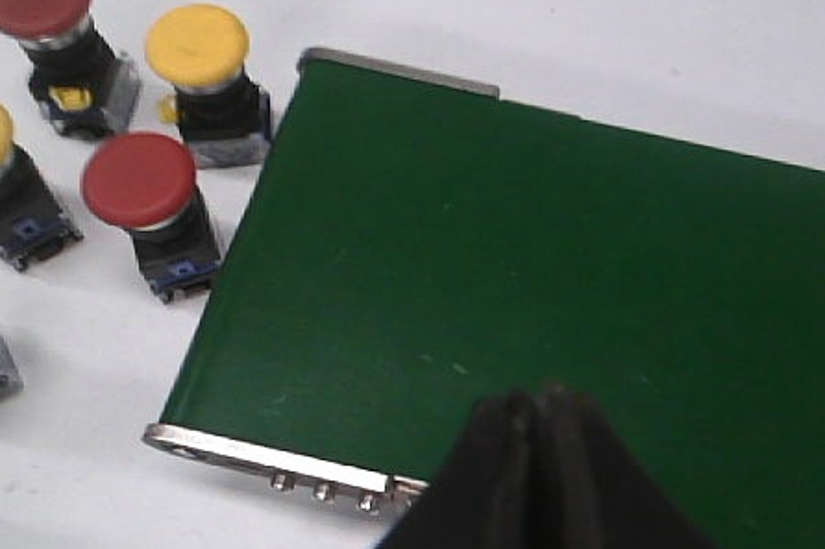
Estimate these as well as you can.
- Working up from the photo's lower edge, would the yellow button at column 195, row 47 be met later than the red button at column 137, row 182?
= yes
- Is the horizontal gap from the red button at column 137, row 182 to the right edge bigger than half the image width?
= yes
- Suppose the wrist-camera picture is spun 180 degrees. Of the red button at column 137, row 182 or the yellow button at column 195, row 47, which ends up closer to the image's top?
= the red button
